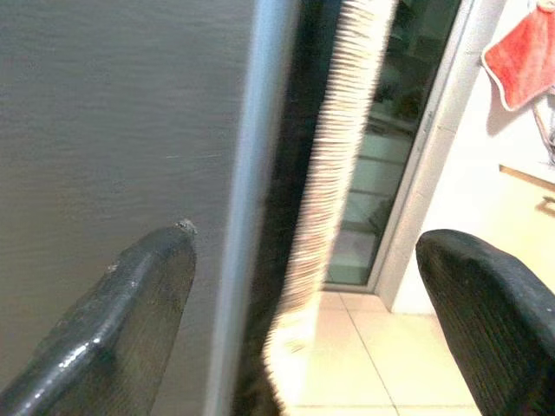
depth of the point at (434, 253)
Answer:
Depth: 3.6 in.
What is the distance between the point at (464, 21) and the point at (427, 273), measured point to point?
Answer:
45.7 in or so.
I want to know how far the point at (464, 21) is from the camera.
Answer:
Depth: 39.3 in.
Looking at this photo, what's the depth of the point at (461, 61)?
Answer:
Close to 39.4 in.
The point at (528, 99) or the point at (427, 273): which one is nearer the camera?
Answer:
Pretty sure it's the point at (427, 273).
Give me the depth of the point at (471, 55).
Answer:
Close to 38.8 in.
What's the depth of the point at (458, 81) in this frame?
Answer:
The point at (458, 81) sits about 39.7 in away.
